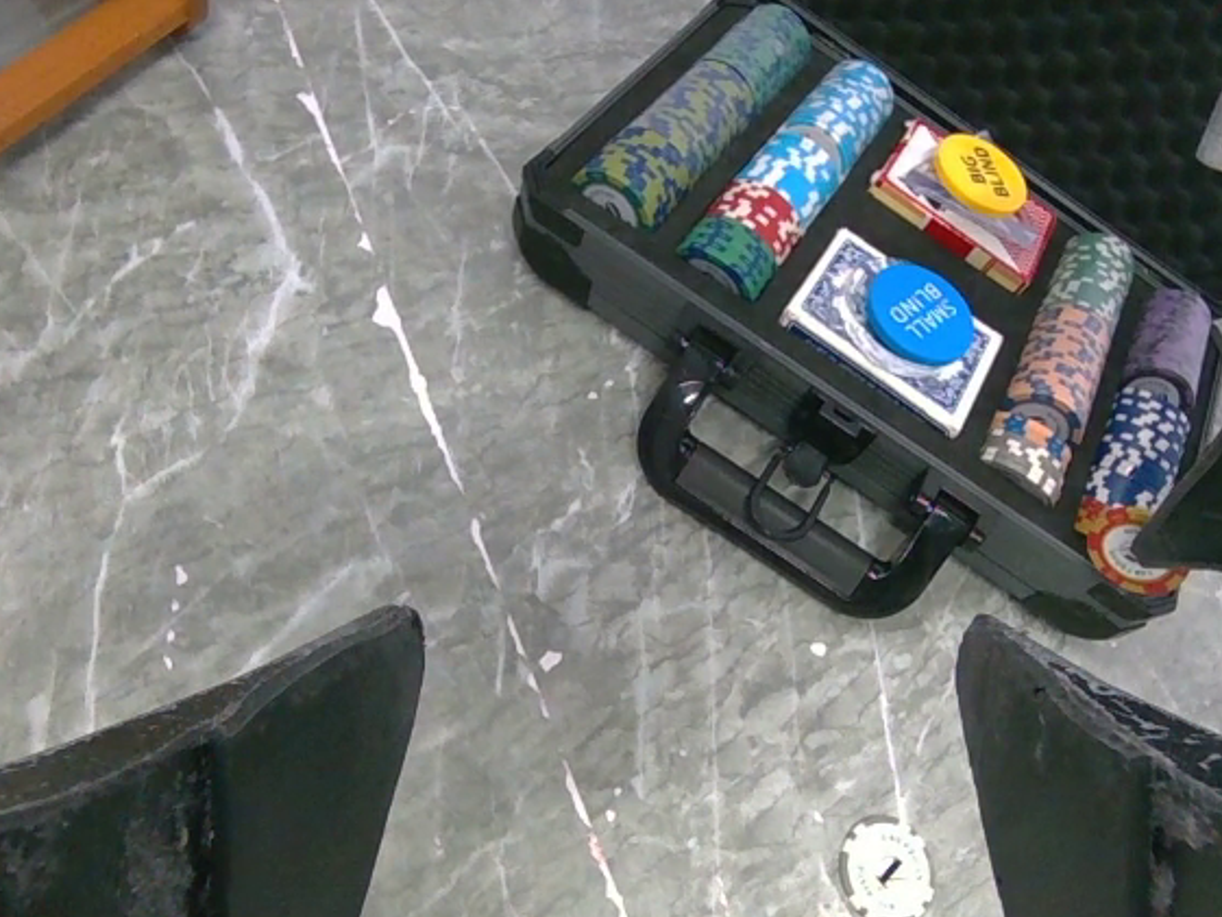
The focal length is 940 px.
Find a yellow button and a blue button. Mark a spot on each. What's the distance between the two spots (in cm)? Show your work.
Yellow button: pixel (979, 170), depth ≈ 45.3 cm
Blue button: pixel (920, 319), depth ≈ 39.4 cm
Gap across the image ≈ 9.4 cm
Depth gap = 45.3 - 39.4 = 5.9 cm
Straight-line distance = sqrt(gap across the image^2 + depth gap^2) = sqrt(9.4^2 + 5.9^2) = 11.1 cm
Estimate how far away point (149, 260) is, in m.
0.364
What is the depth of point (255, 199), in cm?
39.4
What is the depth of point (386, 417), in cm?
37.1
